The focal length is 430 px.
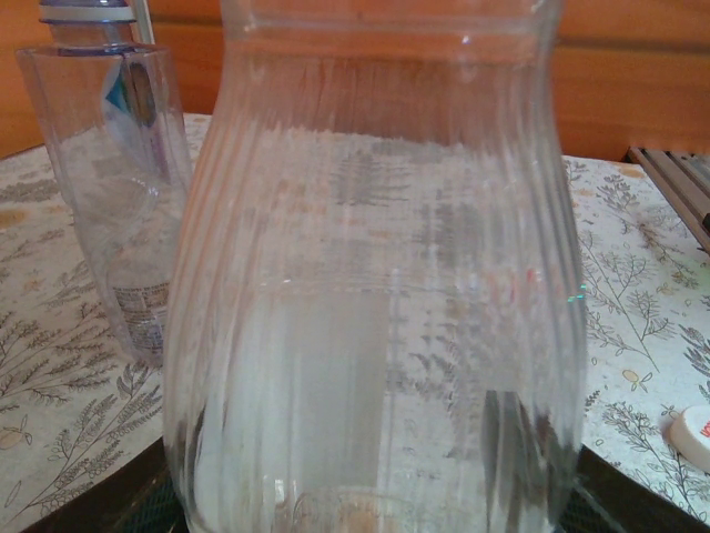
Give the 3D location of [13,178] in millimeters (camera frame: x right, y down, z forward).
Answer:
(-353, -90, 442)

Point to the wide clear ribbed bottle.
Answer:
(372,311)

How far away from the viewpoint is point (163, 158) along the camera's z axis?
185 mm

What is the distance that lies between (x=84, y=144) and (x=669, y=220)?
46.5 cm

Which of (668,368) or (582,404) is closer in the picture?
(582,404)

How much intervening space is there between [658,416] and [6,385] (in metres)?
0.336

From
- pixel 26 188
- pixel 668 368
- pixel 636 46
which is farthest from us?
pixel 636 46

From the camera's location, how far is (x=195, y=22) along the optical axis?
24.77 inches

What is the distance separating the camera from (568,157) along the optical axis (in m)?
0.540

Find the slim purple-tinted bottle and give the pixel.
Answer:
(112,189)

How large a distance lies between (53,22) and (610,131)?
2.017 feet

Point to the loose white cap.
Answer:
[695,436]

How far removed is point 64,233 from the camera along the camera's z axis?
0.352 metres

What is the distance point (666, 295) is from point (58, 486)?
1.227 ft

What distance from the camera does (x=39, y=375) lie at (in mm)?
228

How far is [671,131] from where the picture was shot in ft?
1.816

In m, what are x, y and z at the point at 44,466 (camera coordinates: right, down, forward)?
(-0.135, 0.087, 0.186)

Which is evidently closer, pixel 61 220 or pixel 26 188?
pixel 61 220

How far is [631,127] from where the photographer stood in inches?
22.03

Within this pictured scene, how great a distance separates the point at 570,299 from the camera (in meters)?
0.294
